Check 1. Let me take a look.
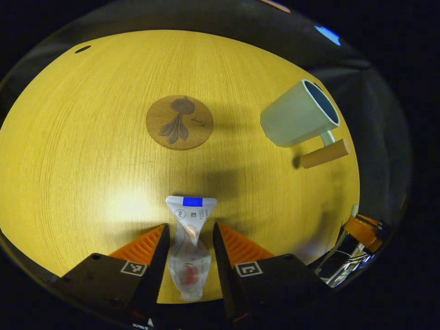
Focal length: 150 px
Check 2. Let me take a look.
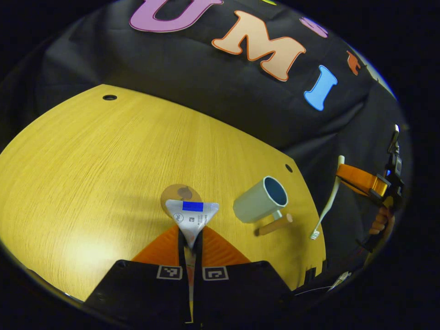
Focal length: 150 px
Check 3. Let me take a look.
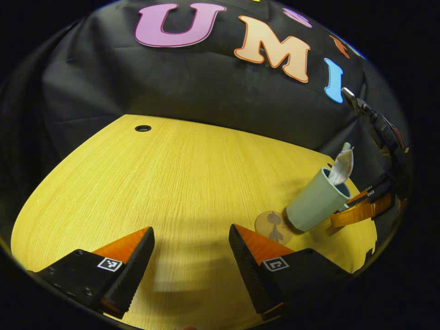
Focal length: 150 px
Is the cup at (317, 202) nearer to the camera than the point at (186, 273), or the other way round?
The point at (186, 273)
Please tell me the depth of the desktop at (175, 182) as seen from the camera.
Around 262 millimeters
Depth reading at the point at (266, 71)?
Around 428 millimeters
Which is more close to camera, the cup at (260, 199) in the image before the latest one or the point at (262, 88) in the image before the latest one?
The cup at (260, 199) in the image before the latest one
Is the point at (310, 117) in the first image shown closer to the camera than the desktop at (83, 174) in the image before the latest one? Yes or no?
Yes
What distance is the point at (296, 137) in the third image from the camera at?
Around 637 millimeters
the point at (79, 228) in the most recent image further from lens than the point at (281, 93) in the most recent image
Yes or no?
No
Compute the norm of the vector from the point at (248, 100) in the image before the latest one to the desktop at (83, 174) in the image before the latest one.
Around 615 millimeters
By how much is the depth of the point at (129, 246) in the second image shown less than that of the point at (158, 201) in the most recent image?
65 millimeters
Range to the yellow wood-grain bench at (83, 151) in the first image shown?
Around 116 millimeters
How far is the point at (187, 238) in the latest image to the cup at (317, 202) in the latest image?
Around 211 millimeters
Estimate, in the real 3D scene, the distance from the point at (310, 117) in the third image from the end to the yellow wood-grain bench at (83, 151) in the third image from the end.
Around 269 millimeters
